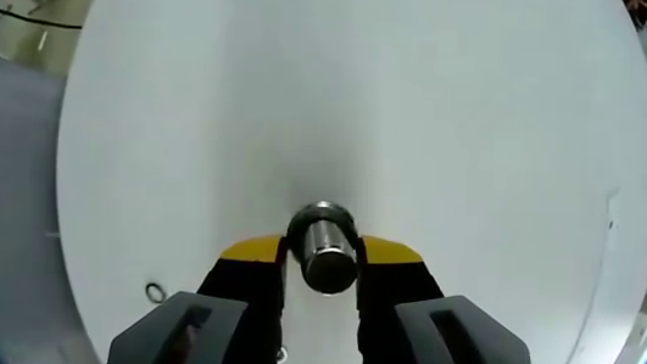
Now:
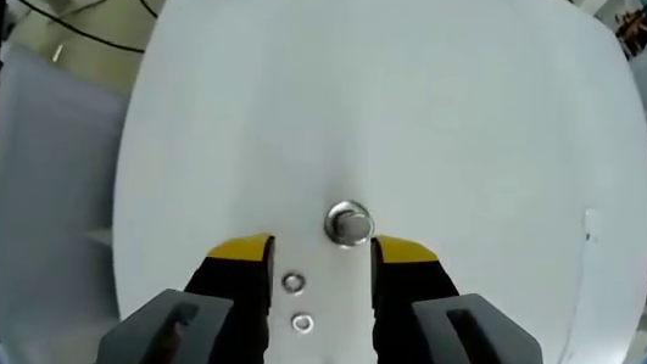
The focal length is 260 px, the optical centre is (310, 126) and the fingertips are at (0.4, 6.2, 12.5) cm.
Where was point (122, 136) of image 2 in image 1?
[60, 123]
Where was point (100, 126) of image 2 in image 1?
[42, 113]
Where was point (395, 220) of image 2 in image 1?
[395, 213]
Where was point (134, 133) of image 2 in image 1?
[73, 115]
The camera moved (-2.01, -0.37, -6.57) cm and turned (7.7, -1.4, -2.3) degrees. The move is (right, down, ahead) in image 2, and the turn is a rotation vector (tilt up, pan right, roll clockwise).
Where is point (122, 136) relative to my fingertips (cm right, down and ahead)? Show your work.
In image 1: (60, 123)
Lens distortion: too large to triangulate
Estimated depth ≈ 22.3 cm
Right of the camera ≈ -20.1 cm
Down from the camera ≈ 1.1 cm
Offset = (right, down, depth) - fingertips = (-20.1, 1.1, 22.3) - (0.4, 6.2, 12.5) = (-20.5, -5.1, 9.8) cm
Between the fingers? no
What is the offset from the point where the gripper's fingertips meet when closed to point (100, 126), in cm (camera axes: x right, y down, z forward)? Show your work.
In image 1: (42, 113)
Lens distortion: too large to triangulate
Estimated depth ≈ 21.5 cm
Right of the camera ≈ -23.0 cm
Down from the camera ≈ -0.1 cm
Offset = (right, down, depth) - fingertips = (-23.0, -0.1, 21.5) - (0.4, 6.2, 12.5) = (-23.4, -6.3, 9.0) cm
Between the fingers? no
